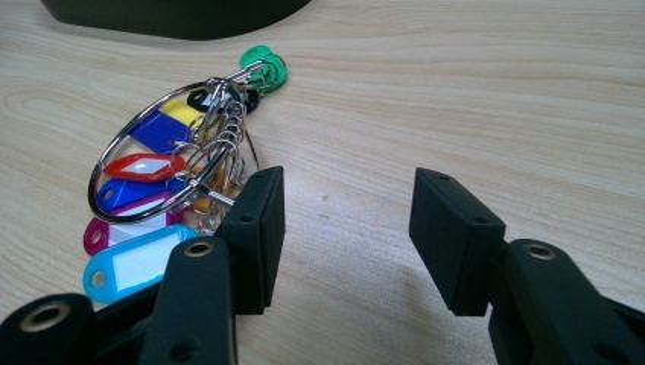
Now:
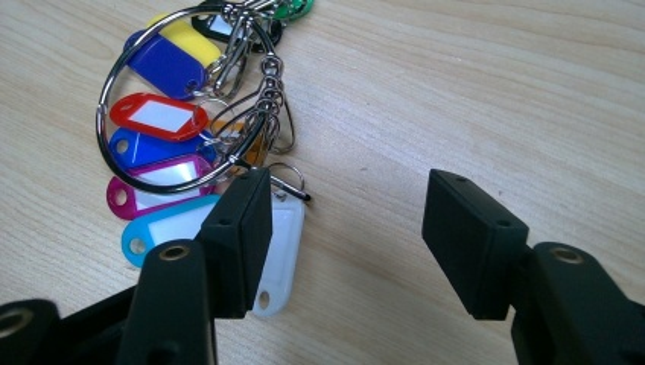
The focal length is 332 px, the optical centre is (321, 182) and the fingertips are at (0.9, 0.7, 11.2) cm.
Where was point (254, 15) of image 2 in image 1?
[230, 82]
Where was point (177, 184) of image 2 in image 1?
[145, 211]
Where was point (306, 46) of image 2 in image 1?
[278, 108]
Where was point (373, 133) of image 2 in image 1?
[336, 166]
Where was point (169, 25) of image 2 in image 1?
[168, 102]
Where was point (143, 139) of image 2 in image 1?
[127, 186]
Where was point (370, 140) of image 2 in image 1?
[333, 172]
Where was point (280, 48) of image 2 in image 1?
[256, 111]
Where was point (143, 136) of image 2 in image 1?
[127, 183]
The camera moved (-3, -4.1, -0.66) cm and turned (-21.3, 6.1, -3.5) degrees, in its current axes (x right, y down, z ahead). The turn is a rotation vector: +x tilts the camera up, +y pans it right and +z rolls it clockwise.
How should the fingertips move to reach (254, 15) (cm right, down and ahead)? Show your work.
In image 1: (230, 82)
Lens distortion: small
With the camera's turn undone = (230, 82) rotated by (21.3, -6.1, 3.5) degrees = (177, -95)
Disparity in y = -95 − 15 = -110 px
Pixels from centre = -95 − 182 = -277 px
Depth = (focal length × move down − pixels from centre × move ahead) ÷ disparity = (332 × (-4.1) − (-277) × (-0.66)) ÷ (-110) = (-1361.2 − 182.82) ÷ (-110) = -1544.02 ÷ (-110) = 14.0 cm
Right of the camera = (x − centre x) × depth ÷ focal length = (254 − 321) × 14.0 ÷ 332 = -2.8 cm
Down from the camera = (y − centre y) × depth ÷ focal length = (15 − 182) × 14.0 ÷ 332 = -7.0 cm
From the fingertips = (right, down, depth) − fingertips = (-2.8, -7.0, 14.0) − (0.9, 0.7, 11.2) = (-3.7, -7.7, 2.8) cm
Between the fingers? no
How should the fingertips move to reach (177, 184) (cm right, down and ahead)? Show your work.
In image 1: (145, 211)
Lens distortion: small
With the camera's turn undone = (145, 211) rotated by (21.3, -6.1, 3.5) degrees = (89, 69)
Disparity in y = 69 − 184 = -115 px
Pixels from centre = 69 − 182 = -113 px
Depth = (focal length × move down − pixels from centre × move ahead) ÷ disparity = (332 × (-4.1) − (-113) × (-0.66)) ÷ (-115) = (-1361.2 − 74.58) ÷ (-115) = -1435.78 ÷ (-115) = 12.5 cm
Right of the camera = (x − centre x) × depth ÷ focal length = (177 − 321) × 12.5 ÷ 332 = -5.4 cm
Down from the camera = (y − centre y) × depth ÷ focal length = (184 − 182) × 12.5 ÷ 332 = 0.1 cm
From the fingertips = (right, down, depth) − fingertips = (-5.4, 0.1, 12.5) − (0.9, 0.7, 11.2) = (-6.3, -0.6, 1.3) cm
Between the fingers? no
